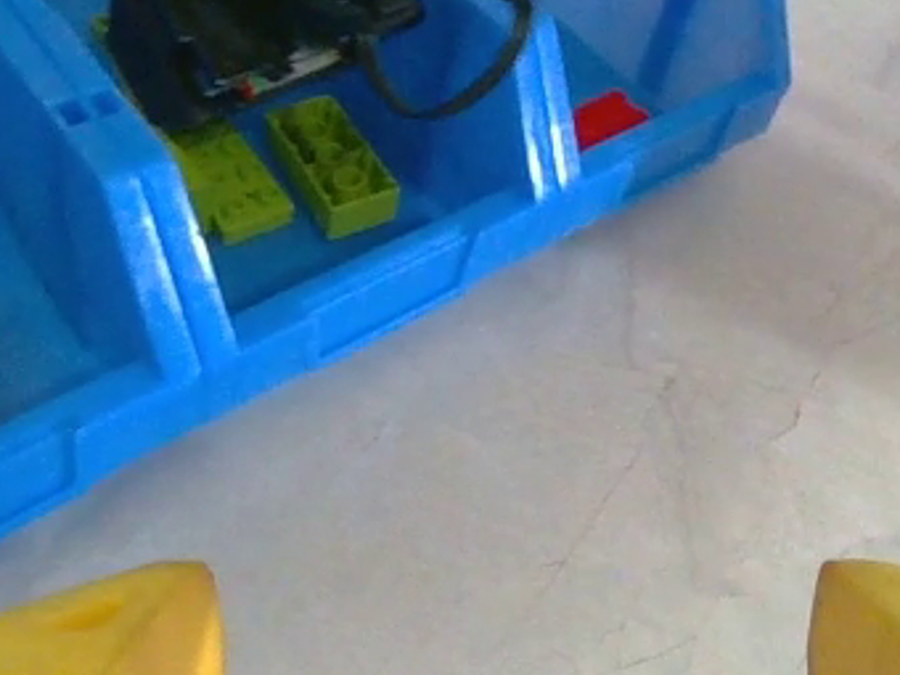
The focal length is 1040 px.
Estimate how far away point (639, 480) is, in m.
0.390
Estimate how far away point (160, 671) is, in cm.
7.8
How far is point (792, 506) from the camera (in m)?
0.396
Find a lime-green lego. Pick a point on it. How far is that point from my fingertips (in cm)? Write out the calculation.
Where the fingertips would meet: pixel (515, 621), depth: about 9.3 cm
Lime-green lego: pixel (342, 178), depth: about 43.7 cm
Forward = object depth - fingertip depth = 43.7 - 9.3 = 34.4 cm
Right of the fingertips: about -6.9 cm
Down from the fingertips: about -5.6 cm
Straight-line distance = sqrt(forward^2 + right^2 + down^2) = sqrt(34.4^2 + (-6.9)^2 + (-5.6)^2) = 35.5 cm
